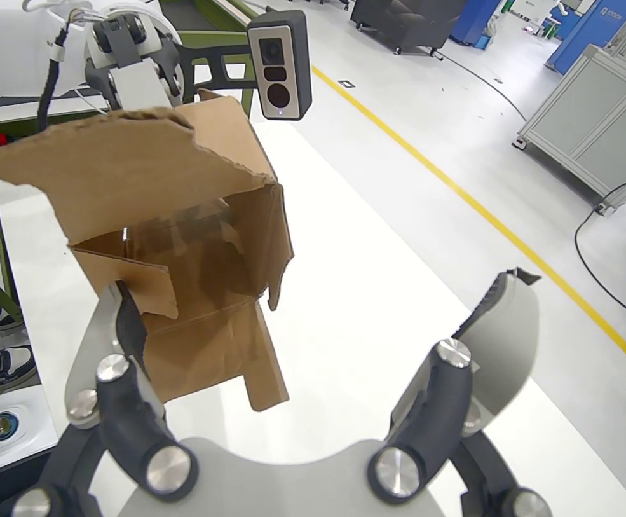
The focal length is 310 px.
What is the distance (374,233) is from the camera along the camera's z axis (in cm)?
60.1

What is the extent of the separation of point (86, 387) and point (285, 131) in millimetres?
733

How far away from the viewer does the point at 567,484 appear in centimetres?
41.5

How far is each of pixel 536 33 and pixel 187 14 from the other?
24.529ft

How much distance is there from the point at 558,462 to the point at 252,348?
53.6 cm

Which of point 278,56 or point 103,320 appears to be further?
point 278,56

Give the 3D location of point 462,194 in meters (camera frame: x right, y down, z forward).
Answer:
(0.981, -0.421, 2.100)

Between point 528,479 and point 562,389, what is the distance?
4.118 ft

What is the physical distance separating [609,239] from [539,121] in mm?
1190

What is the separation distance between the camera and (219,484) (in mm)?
54

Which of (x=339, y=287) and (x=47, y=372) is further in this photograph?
(x=339, y=287)

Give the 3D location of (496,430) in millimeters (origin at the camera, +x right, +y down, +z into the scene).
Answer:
(260, 246, 435)

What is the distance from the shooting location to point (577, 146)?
261.7 centimetres

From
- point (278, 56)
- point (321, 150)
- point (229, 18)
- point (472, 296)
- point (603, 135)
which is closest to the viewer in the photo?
point (278, 56)

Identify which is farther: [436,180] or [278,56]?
[436,180]

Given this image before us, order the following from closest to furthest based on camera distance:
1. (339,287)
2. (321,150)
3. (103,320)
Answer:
(103,320), (339,287), (321,150)

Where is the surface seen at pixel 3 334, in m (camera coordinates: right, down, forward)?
(-0.886, 0.216, 0.771)

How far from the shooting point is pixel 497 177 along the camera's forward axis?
2409mm

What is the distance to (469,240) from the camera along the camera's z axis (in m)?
1.810

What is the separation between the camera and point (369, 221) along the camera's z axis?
617 millimetres

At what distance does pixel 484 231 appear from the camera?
1.911 m

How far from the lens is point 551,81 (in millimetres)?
4705

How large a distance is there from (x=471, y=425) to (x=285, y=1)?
4.709 m
